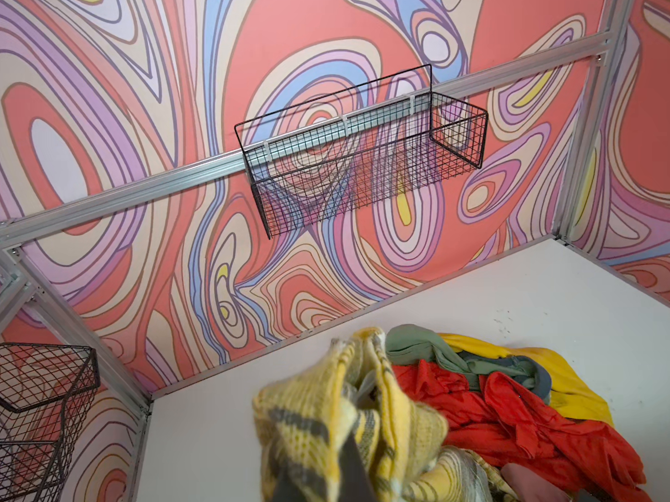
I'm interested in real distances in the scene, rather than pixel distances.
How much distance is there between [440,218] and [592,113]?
0.399 m

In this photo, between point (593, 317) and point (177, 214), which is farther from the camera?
point (593, 317)

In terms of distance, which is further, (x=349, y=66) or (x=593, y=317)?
(x=593, y=317)

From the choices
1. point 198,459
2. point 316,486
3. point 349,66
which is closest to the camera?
point 316,486

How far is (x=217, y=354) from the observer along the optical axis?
770mm

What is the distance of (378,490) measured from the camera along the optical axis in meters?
0.086

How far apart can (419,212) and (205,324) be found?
22.57 inches

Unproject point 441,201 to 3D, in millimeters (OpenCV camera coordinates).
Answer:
(254, -114, 754)

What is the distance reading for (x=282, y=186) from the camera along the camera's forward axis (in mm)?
616

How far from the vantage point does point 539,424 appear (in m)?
0.463

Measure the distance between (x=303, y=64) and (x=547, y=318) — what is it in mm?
705

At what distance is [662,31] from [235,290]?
961 mm

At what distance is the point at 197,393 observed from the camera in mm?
719

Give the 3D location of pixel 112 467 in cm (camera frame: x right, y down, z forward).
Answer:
(-46.0, 41.6, 61.7)

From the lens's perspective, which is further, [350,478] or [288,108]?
[288,108]

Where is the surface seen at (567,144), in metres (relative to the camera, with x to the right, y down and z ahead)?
(0.568, -0.248, 0.778)

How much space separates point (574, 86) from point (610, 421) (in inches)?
24.89

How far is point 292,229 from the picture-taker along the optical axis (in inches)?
26.53

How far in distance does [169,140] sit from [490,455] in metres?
0.691

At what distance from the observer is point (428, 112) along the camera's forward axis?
62.1 cm

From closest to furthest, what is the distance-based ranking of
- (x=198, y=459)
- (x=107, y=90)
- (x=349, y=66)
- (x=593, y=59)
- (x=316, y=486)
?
1. (x=316, y=486)
2. (x=107, y=90)
3. (x=349, y=66)
4. (x=198, y=459)
5. (x=593, y=59)

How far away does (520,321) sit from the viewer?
2.320 ft

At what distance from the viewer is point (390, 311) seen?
0.801m
